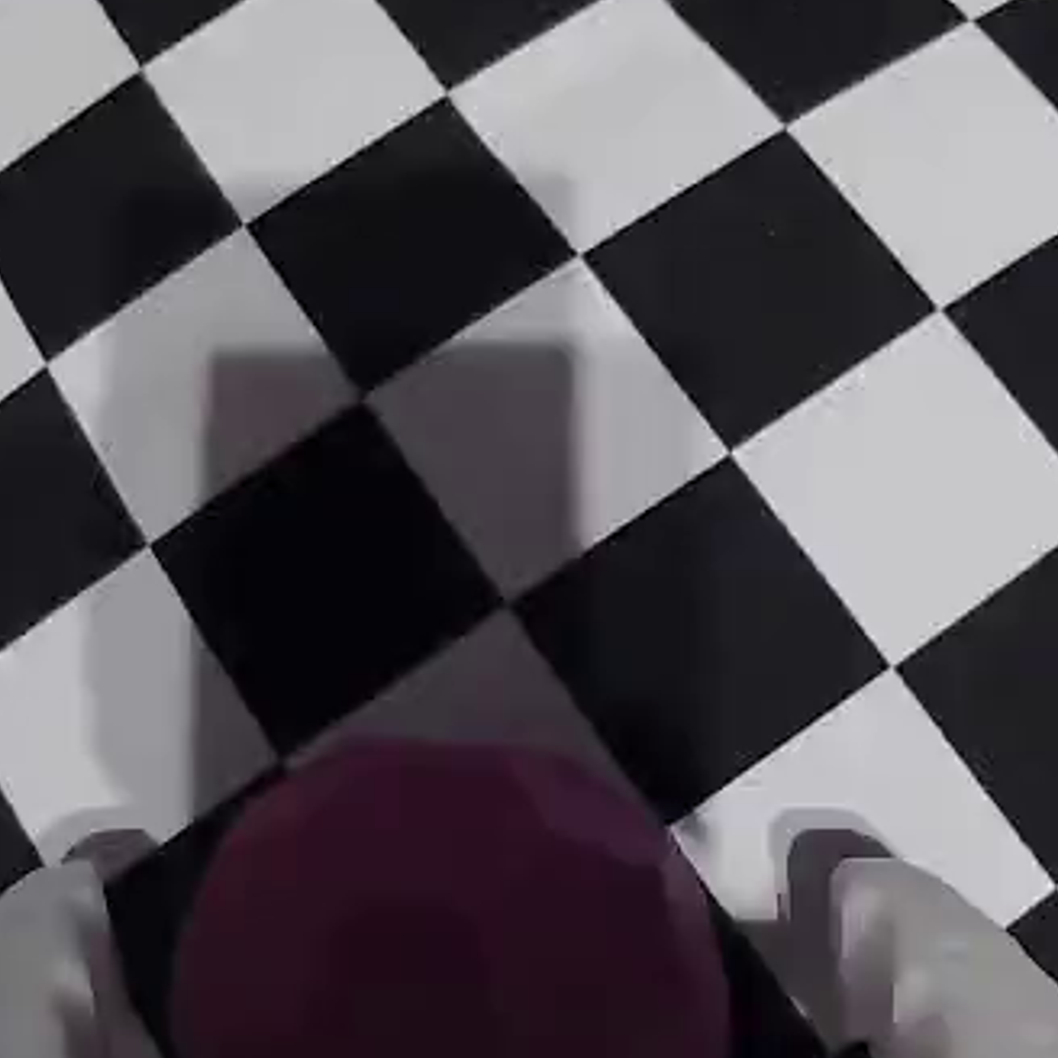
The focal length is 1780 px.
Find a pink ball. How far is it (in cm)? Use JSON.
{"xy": [453, 1014], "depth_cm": 9.4}
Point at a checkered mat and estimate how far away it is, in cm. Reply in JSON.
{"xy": [1043, 527], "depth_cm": 13.2}
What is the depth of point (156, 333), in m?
0.14
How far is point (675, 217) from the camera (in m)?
0.14
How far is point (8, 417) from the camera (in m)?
0.14
